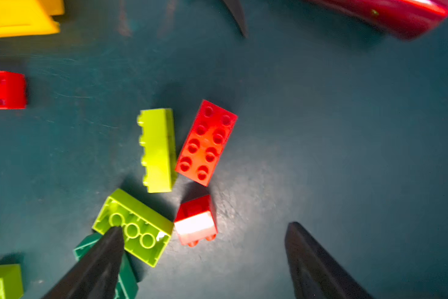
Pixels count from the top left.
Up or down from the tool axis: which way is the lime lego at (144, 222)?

Down.

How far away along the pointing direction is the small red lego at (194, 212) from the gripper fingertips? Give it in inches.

2.4 inches.

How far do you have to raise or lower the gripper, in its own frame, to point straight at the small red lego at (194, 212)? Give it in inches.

Down 2.2 inches.

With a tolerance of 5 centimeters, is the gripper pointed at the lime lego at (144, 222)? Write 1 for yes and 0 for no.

0

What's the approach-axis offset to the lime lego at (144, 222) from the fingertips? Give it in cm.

6.8 centimeters.

